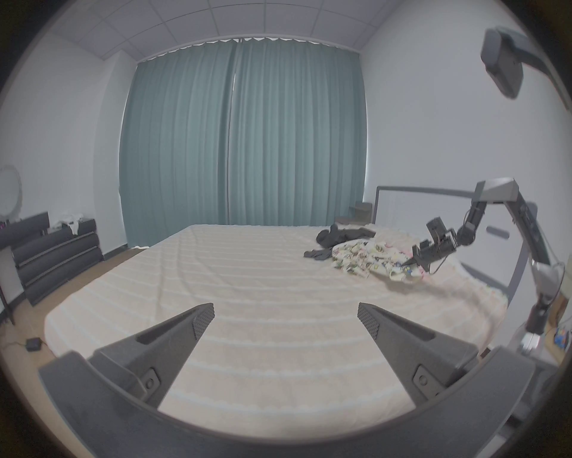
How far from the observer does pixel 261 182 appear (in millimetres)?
1680

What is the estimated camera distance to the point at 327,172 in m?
1.737

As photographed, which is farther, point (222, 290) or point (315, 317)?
point (222, 290)

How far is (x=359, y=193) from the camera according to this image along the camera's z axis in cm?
187.4

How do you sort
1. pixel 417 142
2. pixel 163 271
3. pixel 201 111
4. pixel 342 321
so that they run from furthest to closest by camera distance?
pixel 201 111, pixel 417 142, pixel 163 271, pixel 342 321

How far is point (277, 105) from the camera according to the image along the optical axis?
1.481m

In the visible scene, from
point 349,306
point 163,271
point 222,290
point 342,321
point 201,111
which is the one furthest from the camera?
point 201,111

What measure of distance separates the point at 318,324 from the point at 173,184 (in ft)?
6.707

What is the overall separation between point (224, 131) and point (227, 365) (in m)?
1.941

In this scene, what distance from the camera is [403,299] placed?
1.474ft

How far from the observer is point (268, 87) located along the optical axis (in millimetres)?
1409

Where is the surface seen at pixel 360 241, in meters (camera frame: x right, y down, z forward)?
(0.398, 0.069, 0.774)

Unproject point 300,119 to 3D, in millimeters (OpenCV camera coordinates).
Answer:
(170, -1265, 1549)

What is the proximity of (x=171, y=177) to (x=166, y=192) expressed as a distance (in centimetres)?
19.8

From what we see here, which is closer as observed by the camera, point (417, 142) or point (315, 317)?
point (315, 317)

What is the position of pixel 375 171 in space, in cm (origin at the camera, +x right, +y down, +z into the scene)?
(104.7, -67.6, 157.9)

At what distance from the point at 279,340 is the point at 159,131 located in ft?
7.861

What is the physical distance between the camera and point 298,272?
66.8 cm

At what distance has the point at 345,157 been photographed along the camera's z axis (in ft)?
5.718

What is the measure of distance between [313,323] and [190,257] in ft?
2.268

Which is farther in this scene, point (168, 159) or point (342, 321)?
point (168, 159)

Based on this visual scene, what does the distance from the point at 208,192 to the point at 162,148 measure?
863mm

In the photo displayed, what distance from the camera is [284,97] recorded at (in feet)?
4.801
